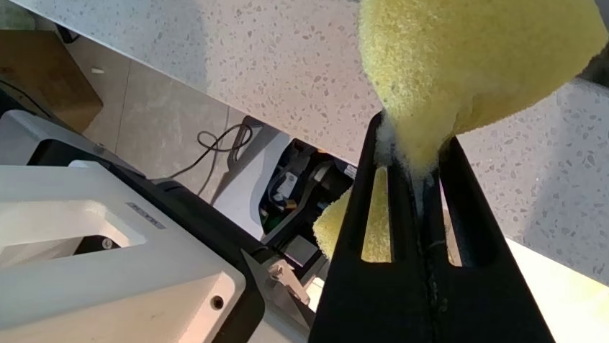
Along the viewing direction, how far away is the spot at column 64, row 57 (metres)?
1.641 m, roughly.
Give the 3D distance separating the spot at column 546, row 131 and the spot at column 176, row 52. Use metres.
Somewhere around 0.261 m.
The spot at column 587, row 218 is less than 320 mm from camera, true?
Yes
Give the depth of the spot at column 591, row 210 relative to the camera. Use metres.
The depth is 0.241 m.
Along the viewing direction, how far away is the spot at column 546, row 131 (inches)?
About 9.6 in.
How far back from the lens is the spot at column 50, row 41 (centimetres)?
162.9 cm.
